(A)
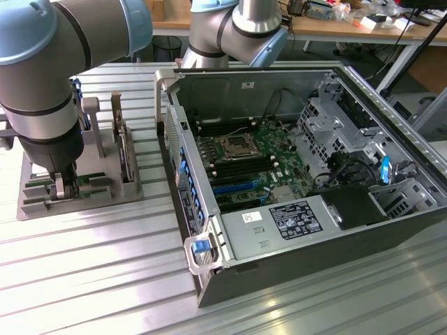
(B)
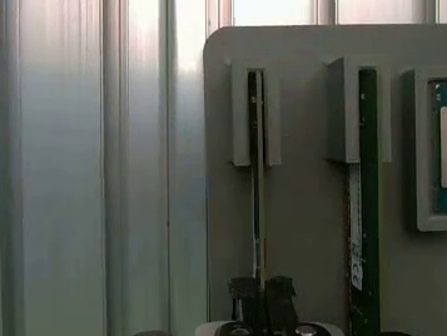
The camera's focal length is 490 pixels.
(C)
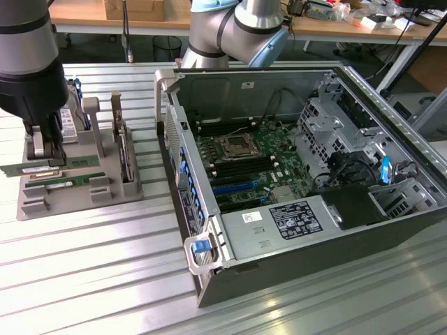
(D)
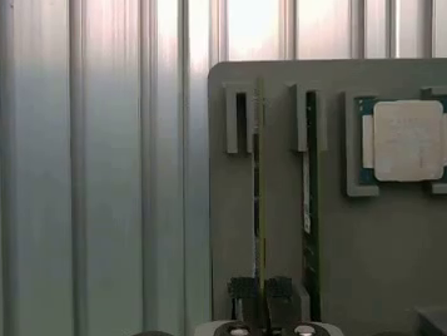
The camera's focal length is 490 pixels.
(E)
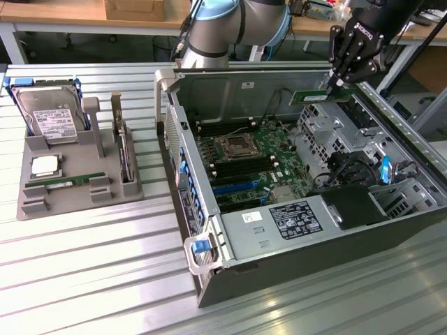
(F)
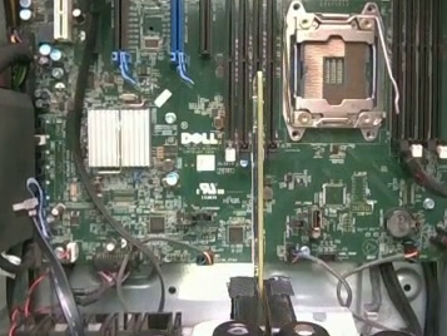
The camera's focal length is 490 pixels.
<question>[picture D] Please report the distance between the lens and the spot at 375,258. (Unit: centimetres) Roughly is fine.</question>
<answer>Close to 28 cm.</answer>
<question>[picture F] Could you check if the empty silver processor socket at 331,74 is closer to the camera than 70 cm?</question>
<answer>Yes</answer>
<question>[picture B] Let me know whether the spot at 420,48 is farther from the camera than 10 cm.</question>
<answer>Yes</answer>
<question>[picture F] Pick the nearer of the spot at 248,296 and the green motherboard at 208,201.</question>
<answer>Going with the spot at 248,296.</answer>
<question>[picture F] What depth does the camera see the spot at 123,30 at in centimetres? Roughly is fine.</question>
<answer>The depth is 35 cm.</answer>
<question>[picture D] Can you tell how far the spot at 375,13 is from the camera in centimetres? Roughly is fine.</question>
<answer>That's 28 cm.</answer>
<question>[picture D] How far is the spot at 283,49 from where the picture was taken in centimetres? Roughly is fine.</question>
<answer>The spot at 283,49 sits about 28 cm away.</answer>
